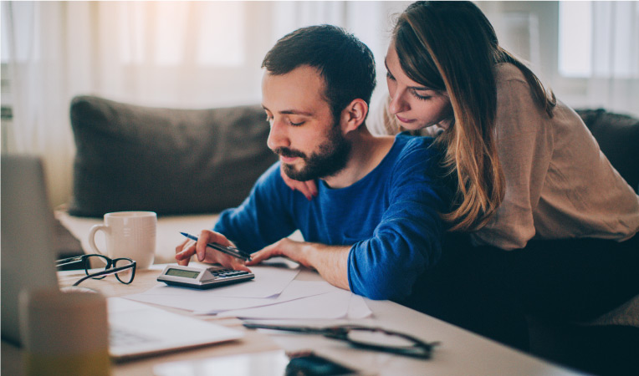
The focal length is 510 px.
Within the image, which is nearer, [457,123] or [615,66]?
[457,123]

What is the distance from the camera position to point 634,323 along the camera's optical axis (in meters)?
1.17

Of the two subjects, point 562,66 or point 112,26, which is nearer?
point 112,26

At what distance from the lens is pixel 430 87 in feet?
3.68

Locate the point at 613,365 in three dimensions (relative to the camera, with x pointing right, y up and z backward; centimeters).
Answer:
(69, -42, -119)

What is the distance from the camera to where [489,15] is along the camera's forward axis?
3.02 metres

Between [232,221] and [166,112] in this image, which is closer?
[232,221]

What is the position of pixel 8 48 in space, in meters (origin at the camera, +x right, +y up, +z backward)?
(-1.35, 0.61, -2.20)

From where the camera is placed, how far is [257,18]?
8.65 feet

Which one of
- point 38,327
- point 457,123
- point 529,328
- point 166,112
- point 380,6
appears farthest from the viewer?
point 380,6

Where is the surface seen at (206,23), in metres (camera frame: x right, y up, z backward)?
(-0.57, 0.83, -2.56)

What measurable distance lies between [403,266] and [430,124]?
0.47 m

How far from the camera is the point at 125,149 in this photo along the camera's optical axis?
208cm

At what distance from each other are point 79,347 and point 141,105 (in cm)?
199

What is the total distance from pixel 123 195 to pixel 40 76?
2.40 ft

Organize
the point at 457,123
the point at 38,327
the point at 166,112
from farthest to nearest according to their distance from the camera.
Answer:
the point at 166,112 > the point at 457,123 > the point at 38,327

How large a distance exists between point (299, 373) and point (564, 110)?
1.05 m

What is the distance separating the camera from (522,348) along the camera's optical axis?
1.11 meters

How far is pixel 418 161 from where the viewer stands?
1.08 m

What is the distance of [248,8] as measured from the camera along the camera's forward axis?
2617 millimetres

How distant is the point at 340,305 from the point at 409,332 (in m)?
0.16

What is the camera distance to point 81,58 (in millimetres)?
2363

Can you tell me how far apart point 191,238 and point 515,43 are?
9.02 ft
